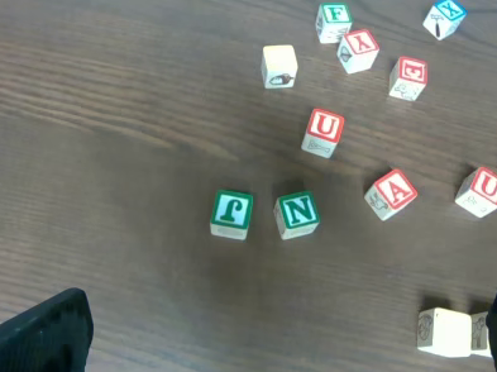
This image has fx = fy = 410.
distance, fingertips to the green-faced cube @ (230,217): 23.7 cm
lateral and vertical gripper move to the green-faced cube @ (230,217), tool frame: left 4.4 cm; down 10.7 cm
